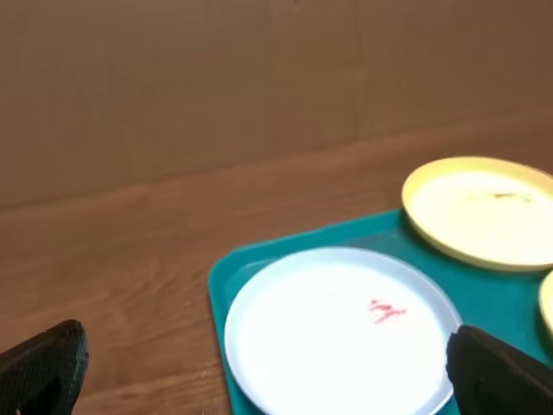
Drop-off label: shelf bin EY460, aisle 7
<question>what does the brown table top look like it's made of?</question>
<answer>wood, by the look of it</answer>
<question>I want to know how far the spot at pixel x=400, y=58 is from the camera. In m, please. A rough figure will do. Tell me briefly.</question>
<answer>Its depth is about 0.62 m.</answer>
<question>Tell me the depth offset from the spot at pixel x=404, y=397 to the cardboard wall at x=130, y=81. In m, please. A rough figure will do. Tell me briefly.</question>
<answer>By about 0.27 m.</answer>
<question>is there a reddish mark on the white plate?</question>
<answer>Yes, there's a small reddish mark on it.</answer>
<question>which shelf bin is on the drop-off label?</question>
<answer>EY460</answer>
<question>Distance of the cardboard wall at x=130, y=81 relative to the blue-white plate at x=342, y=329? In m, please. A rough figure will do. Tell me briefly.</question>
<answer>Roughly 0.45 m in a straight line.</answer>
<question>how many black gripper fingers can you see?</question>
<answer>two</answer>
